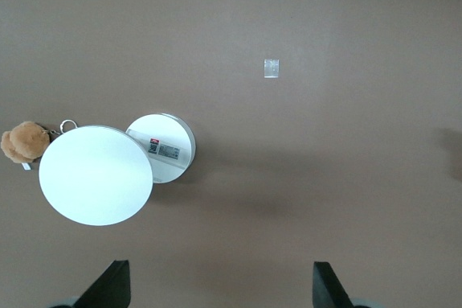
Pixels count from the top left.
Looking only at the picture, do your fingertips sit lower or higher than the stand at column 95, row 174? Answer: Lower.
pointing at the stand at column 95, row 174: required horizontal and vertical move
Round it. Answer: Left: 15 cm; up: 2 cm.
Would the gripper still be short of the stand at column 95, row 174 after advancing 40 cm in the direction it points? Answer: No.
